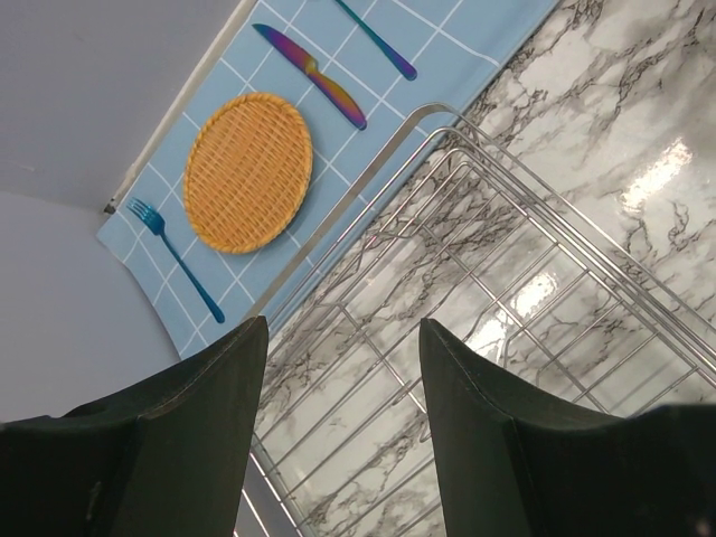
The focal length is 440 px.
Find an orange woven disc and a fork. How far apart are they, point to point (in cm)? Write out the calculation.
Orange woven disc: pixel (247, 176), depth: about 49.2 cm
Fork: pixel (140, 209), depth: about 56.7 cm
Offset across the image: about 16.2 cm
Depth offset = 56.7 - 49.2 = 7.5 cm
Total distance = sqrt(offset across the image^2 + depth offset^2) = sqrt(16.2^2 + 7.5^2) = 17.9 cm
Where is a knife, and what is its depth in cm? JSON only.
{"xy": [307, 64], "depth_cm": 47.5}
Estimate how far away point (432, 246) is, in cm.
39.5
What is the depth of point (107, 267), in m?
0.56
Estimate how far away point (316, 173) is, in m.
0.46
